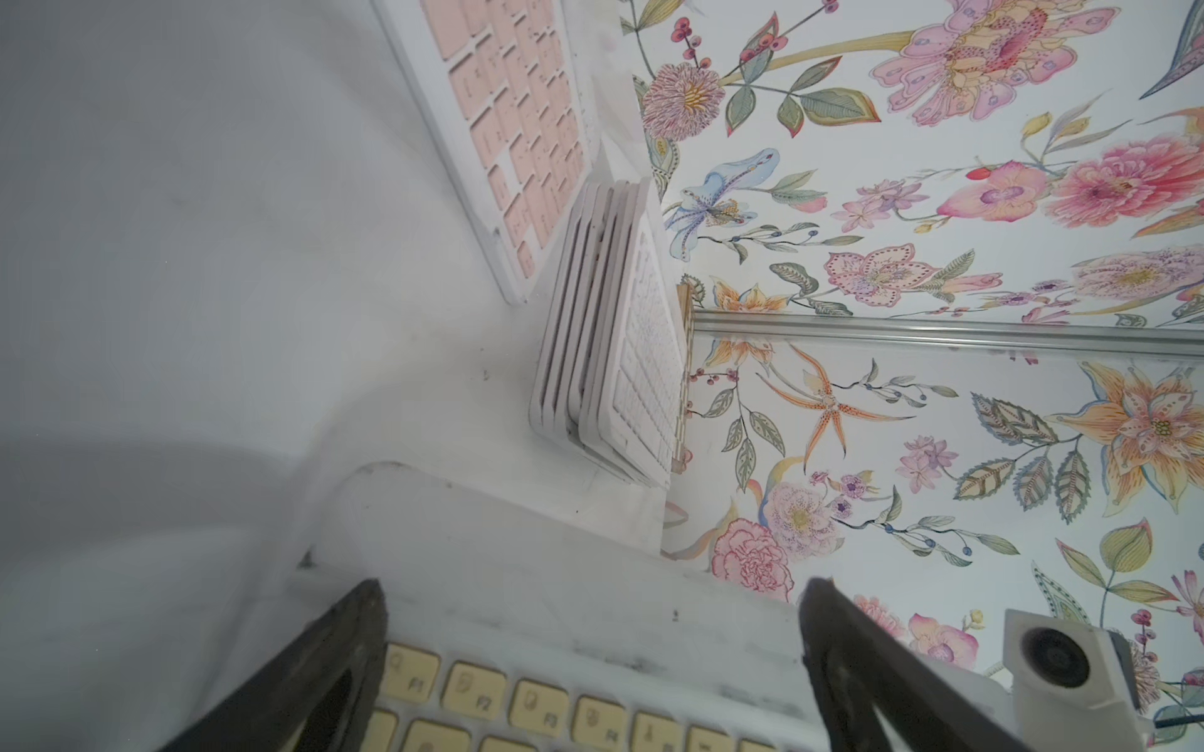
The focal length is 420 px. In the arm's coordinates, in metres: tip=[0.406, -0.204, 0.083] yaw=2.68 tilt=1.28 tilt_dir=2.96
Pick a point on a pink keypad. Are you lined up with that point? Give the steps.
Pink keypad: at (470, 84)
Spot straight below the gripper: (351, 547)
Error right in the image ≈ 0.062 m
Error up in the image ≈ 0.129 m
Image right, in the arm's axes = (cos(yaw), sin(yaw)) = (cos(2.68), sin(2.68)) = (-0.895, 0.445)
Image up, in the arm's axes = (-sin(yaw), cos(yaw)) = (-0.445, -0.895)
Move = error right × image right + error up × image up = 0.062 × (-0.895, 0.445) + 0.129 × (-0.445, -0.895) = (-0.113, -0.088) m
Target = tip + move = (0.406, -0.204) + (-0.113, -0.088) = (0.293, -0.292) m
Length of the move = √((-0.113)² + (-0.088)²) = 0.143 m
Lined up (within 0.02 m)? 0.143 ≥ 0.02, so no
